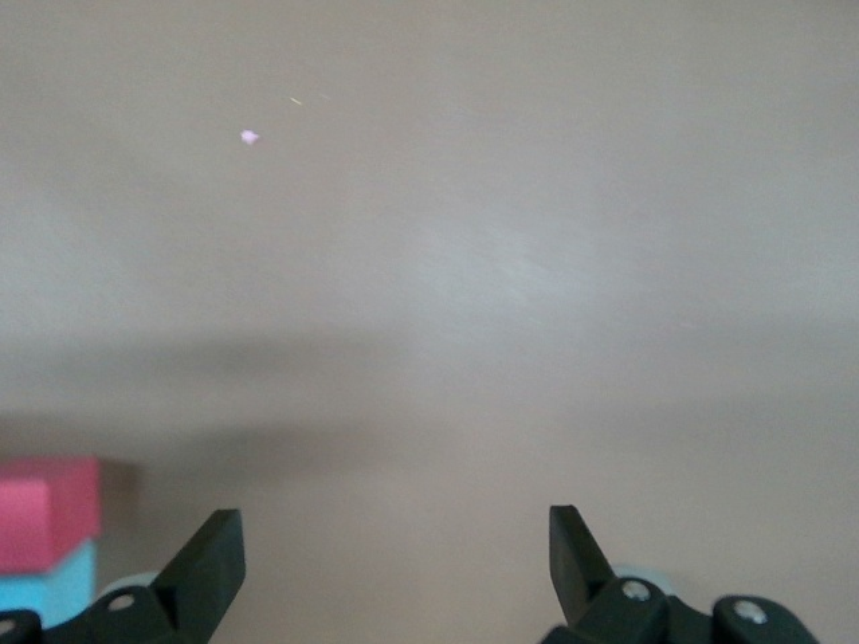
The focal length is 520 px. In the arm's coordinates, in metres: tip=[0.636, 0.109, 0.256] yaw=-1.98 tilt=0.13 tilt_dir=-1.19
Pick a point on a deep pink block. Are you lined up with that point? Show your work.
Deep pink block: pixel (48, 493)
Going straight down, the gripper lands at: (388, 389)
Offset right in the image ≈ -0.228 m
Offset up in the image ≈ -0.054 m
Image right, in the arm's axes = (cos(yaw), sin(yaw)) = (cos(-1.98), sin(-1.98)) = (-0.398, -0.917)
Image up, in the arm's axes = (-sin(yaw), cos(yaw)) = (0.917, -0.398)
Move = offset right * image right + offset up * image up = -0.228 * (-0.398, -0.917) + (-0.054) * (0.917, -0.398) = (0.041, 0.231) m
Goal = tip + move = (0.636, 0.109) + (0.041, 0.231) = (0.677, 0.340) m
Distance to move = sqrt(0.041^2 + 0.231^2) = 0.235 m
Lined up (within 0.02 m)? 0.235 >= 0.02, so no
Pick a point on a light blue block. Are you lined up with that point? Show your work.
Light blue block: pixel (58, 593)
Going straight down, the gripper lands at: (388, 389)
Offset right in the image ≈ -0.231 m
Offset up in the image ≈ -0.128 m
Image right, in the arm's axes = (cos(yaw), sin(yaw)) = (cos(-1.98), sin(-1.98)) = (-0.398, -0.917)
Image up, in the arm's axes = (-sin(yaw), cos(yaw)) = (0.917, -0.398)
Move = offset right * image right + offset up * image up = -0.231 * (-0.398, -0.917) + (-0.128) * (0.917, -0.398) = (-0.025, 0.263) m
Goal = tip + move = (0.636, 0.109) + (-0.025, 0.263) = (0.611, 0.372) m
Distance to move = sqrt((-0.025)^2 + 0.263^2) = 0.264 m
Lined up (within 0.02 m)? 0.264 >= 0.02, so no
